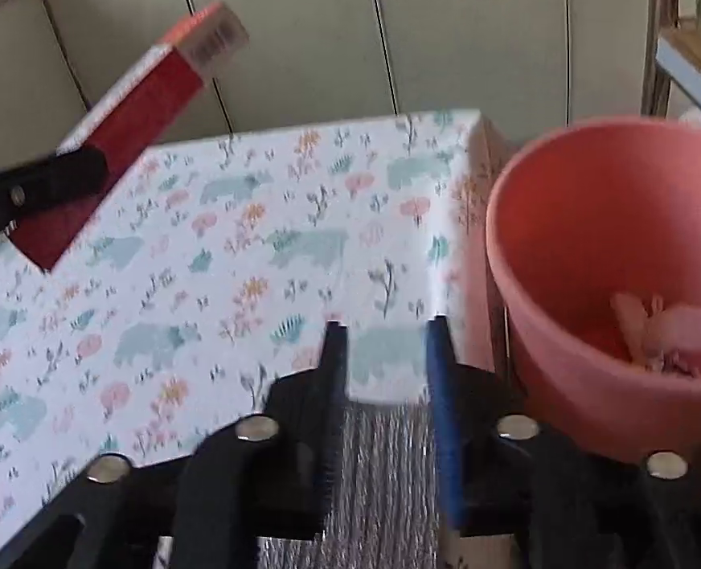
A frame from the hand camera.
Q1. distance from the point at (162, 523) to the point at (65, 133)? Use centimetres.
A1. 122 cm

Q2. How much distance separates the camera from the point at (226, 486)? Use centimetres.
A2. 7 cm

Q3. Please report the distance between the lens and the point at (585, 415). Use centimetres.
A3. 25 cm

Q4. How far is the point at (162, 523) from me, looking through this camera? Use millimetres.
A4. 71 mm

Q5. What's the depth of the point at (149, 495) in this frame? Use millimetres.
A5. 72 mm

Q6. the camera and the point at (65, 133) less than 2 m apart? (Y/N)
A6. Y

